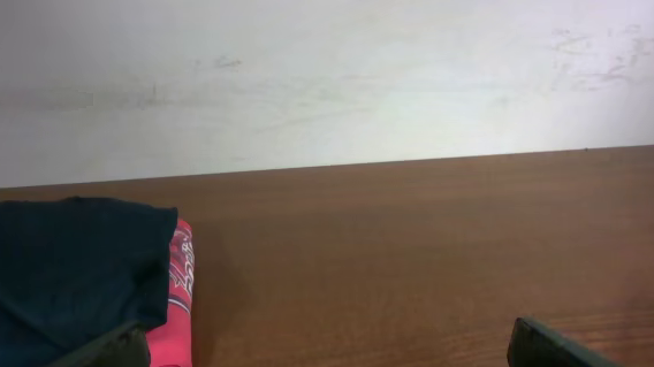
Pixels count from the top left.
From the gripper's fingertips, is the dark garment located at column 66, row 259 at most 17 cm away in a straight line? Yes or no? -> No
When the dark garment located at column 66, row 259 is moved to the cloth located at column 170, row 337, does it go right or left in the photo? -> Right
